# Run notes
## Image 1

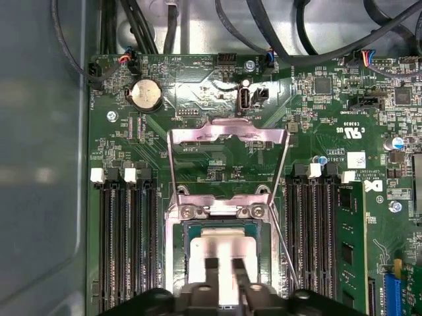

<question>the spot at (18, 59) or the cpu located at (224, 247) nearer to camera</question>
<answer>the spot at (18, 59)</answer>
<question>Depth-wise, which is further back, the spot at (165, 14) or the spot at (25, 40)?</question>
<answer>the spot at (165, 14)</answer>
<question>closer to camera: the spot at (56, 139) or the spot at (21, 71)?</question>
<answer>the spot at (21, 71)</answer>
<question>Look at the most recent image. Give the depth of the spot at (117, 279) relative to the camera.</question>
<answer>about 6.7 inches</answer>
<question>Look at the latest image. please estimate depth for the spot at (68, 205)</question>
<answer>about 6.2 inches</answer>
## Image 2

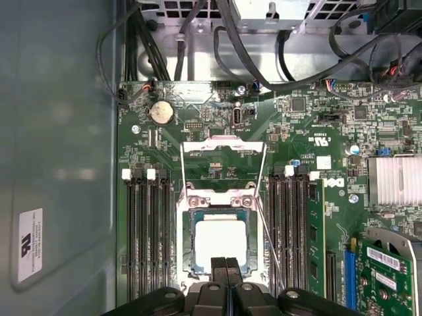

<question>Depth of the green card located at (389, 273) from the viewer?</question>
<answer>about 7.1 inches</answer>
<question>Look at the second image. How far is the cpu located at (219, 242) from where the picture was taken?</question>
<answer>about 8.7 inches</answer>
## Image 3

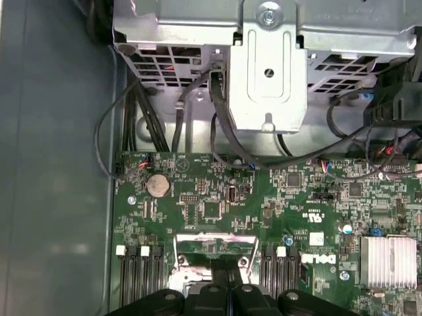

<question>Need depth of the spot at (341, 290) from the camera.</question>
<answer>about 9.3 inches</answer>
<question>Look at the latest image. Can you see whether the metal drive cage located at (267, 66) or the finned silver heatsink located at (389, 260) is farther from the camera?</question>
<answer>the finned silver heatsink</answer>
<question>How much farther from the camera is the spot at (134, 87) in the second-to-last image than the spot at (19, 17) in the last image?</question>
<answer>4.6 inches</answer>
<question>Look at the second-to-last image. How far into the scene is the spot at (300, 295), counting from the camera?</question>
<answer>about 4.0 inches</answer>
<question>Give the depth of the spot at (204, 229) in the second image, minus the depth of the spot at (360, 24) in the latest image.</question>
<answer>2.3 inches</answer>
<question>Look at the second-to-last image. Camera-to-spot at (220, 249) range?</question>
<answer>about 8.7 inches</answer>
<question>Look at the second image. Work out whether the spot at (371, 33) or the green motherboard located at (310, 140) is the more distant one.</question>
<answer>the green motherboard located at (310, 140)</answer>
